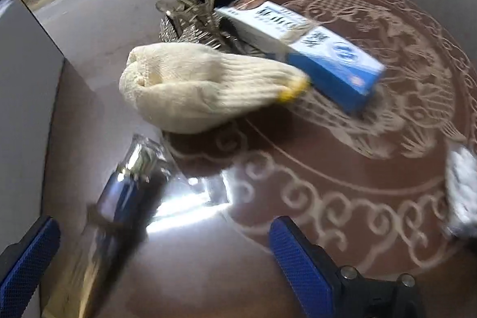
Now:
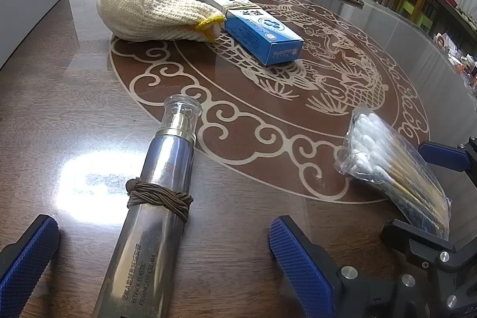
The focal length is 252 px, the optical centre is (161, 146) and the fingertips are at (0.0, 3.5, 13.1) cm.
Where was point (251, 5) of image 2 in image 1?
[306, 22]
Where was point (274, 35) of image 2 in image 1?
[359, 77]
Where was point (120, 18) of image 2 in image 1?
[175, 123]
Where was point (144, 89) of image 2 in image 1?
[240, 209]
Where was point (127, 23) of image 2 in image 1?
[187, 126]
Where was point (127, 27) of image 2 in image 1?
[187, 128]
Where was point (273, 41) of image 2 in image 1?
[361, 88]
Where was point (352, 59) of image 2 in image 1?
[411, 47]
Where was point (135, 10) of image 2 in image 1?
[196, 111]
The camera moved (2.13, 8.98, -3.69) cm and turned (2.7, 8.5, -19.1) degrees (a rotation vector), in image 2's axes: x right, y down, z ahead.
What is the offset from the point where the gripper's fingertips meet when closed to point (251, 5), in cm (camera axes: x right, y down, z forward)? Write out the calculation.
Same point in image 1: (306, 22)
Lens distortion: too large to triangulate
Depth by eye ≈ 20.6 cm
Right of the camera ≈ 8.8 cm
Down from the camera ≈ -13.7 cm
Offset = (right, down, depth) - fingertips = (8.8, -13.7, 20.6) - (0.0, 3.5, 13.1) = (8.8, -17.2, 7.5) cm
If I closed now, would that point be between the fingertips? no
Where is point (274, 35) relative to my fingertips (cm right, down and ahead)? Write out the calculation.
Same point in image 1: (359, 77)
Lens distortion: too large to triangulate
Depth by eye ≈ 17.2 cm
Right of the camera ≈ 9.0 cm
Down from the camera ≈ -8.8 cm
Offset = (right, down, depth) - fingertips = (9.0, -8.8, 17.2) - (0.0, 3.5, 13.1) = (9.0, -12.3, 4.1) cm
If I closed now, would that point be between the fingertips? no
